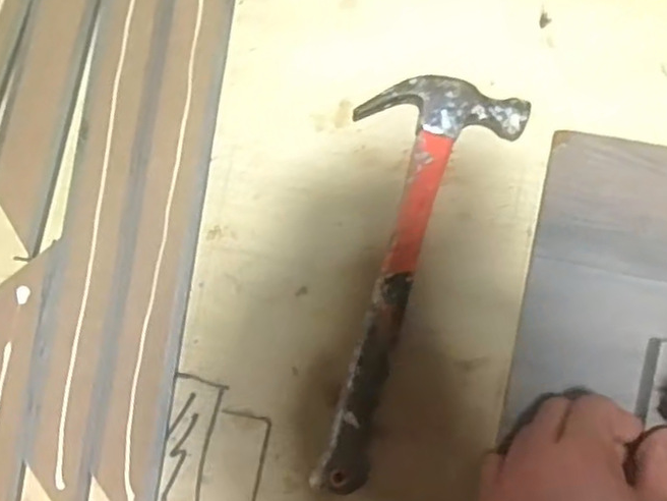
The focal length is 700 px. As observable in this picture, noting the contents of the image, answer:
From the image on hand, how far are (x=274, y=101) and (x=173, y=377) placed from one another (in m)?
0.195

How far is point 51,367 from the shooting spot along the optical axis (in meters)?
0.440

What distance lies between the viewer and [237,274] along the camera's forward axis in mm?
454

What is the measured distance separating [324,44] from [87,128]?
0.171m

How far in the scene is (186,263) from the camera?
454 millimetres

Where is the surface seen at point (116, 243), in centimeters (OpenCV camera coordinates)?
(-14.5, -0.4, 45.3)

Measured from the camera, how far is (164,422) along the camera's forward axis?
1.446 feet

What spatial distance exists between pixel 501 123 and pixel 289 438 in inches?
9.35

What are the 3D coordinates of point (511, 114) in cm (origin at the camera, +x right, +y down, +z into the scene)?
(10.8, -8.3, 44.6)

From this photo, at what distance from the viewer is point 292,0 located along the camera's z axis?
482 millimetres

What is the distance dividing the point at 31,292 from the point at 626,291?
0.381 m

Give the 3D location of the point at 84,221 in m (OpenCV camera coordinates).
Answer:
(-0.168, -0.020, 0.457)

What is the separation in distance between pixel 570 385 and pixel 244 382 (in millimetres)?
201

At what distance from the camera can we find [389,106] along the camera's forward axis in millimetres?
454

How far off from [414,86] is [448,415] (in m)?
0.206

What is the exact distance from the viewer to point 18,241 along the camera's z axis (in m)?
0.460

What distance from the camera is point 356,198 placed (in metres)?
0.461

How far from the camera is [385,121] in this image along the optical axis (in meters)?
0.468
